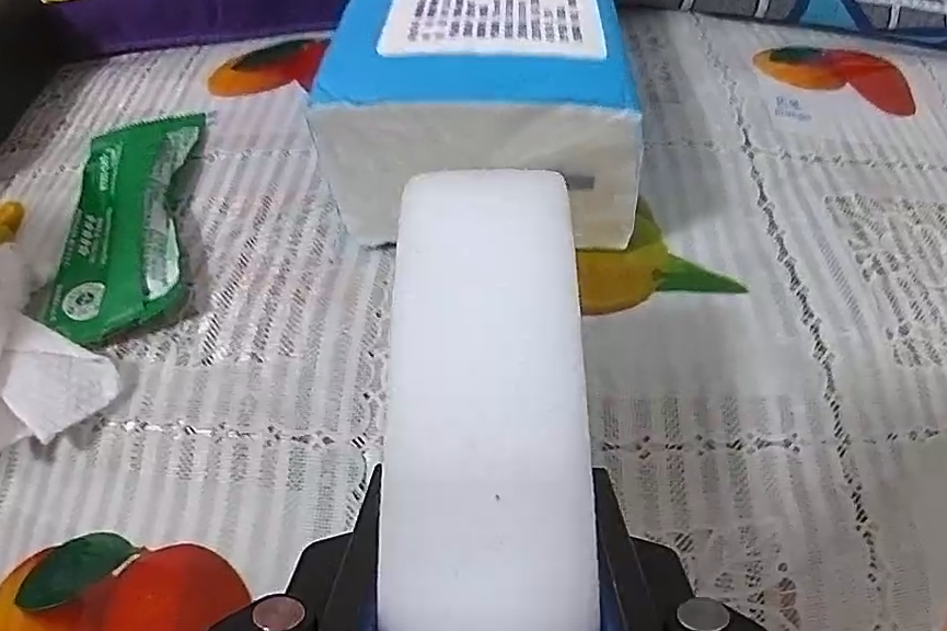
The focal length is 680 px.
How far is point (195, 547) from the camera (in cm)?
15.0
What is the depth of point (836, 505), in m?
0.150
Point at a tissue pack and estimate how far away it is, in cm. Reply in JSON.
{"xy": [480, 36], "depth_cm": 18.1}
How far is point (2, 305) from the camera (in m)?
0.183
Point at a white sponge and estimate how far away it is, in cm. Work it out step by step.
Position in the image: (486, 491)
Edges: (388, 416), (586, 416)
Size in the image = 586 - 388 = 198 px
Physical size ≈ 2.8 cm
Depth = focal length * physical size / size in the image = 680 * 2.8 / 198 = 9.6 cm
